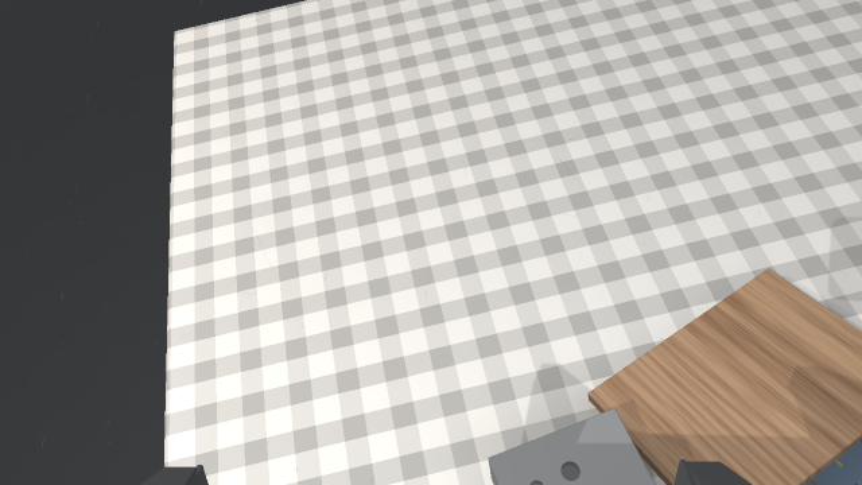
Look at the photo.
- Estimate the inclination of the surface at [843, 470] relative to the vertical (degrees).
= 90
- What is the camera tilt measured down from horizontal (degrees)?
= 56
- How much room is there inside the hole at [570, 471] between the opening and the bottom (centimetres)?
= 0.7
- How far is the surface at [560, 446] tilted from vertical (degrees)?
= 90
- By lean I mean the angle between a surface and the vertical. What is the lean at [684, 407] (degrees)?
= 78
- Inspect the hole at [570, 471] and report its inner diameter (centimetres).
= 0.8
